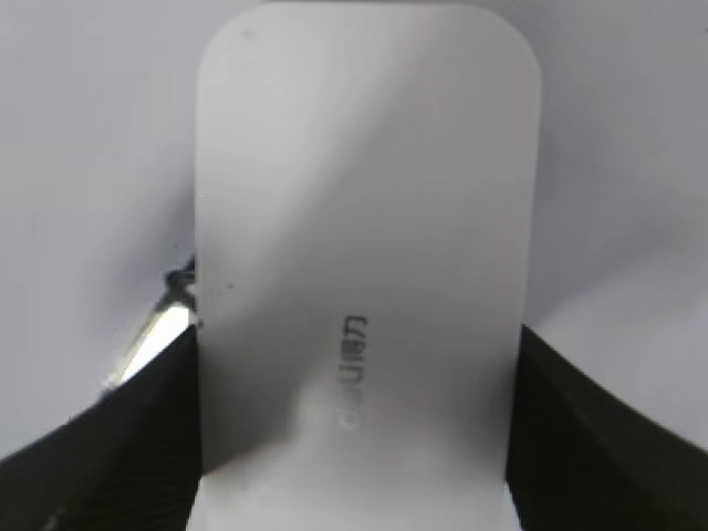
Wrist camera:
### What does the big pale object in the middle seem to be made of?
Smooth plastic, it seems.

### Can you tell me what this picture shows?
A close-up of a pale, smooth, rounded rectangular object with small printed lettering, with dark gripper parts on either side of it.

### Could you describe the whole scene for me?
A whitish, rounded rectangular object fills the middle of the view, with faint sideways lettering that includes Chinese characters. Dark gripper parts reach in from the lower left and lower right, and a shiny, bright piece shows at the left. The background is a plain, pale grey surface with soft shadows.

### hey which is further back, point (584, 187) or the point near (361, 267)
point (584, 187)

